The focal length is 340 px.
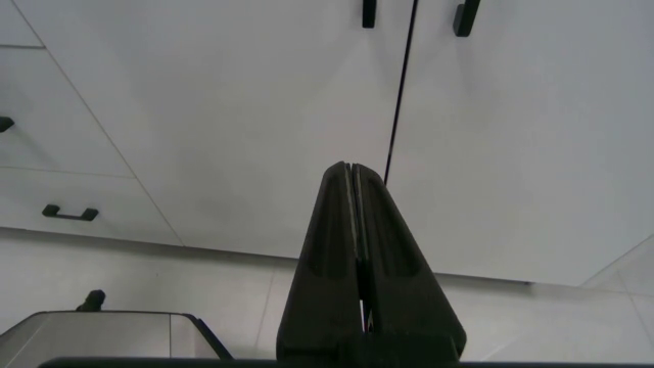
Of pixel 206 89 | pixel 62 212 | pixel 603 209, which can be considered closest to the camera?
pixel 206 89

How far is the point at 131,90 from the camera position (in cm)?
37.4

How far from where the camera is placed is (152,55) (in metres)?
0.34

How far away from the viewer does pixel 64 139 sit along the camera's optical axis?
0.45 m

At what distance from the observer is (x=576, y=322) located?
638mm

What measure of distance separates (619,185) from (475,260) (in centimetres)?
24.4

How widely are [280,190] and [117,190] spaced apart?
27.4 cm

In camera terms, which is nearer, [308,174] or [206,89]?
[206,89]

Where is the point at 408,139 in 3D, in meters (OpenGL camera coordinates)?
(0.096, 0.053, -0.392)

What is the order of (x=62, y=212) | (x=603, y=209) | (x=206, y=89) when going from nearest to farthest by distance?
1. (x=206, y=89)
2. (x=603, y=209)
3. (x=62, y=212)

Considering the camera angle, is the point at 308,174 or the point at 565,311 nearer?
the point at 308,174

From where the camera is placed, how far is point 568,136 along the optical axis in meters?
0.37

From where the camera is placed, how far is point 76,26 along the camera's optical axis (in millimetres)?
318

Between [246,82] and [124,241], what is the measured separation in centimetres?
60.2

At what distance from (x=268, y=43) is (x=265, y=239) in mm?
376

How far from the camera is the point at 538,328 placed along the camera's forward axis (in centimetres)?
63.3

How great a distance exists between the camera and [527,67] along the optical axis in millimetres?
310

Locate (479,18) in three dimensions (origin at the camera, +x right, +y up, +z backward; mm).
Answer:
(130, 141, -281)

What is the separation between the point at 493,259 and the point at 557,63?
37.8cm

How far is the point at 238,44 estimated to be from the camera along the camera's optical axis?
0.32 meters

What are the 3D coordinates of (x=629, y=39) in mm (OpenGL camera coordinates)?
(259, 125, -282)

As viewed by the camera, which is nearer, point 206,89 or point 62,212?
point 206,89

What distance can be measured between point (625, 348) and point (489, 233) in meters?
0.38
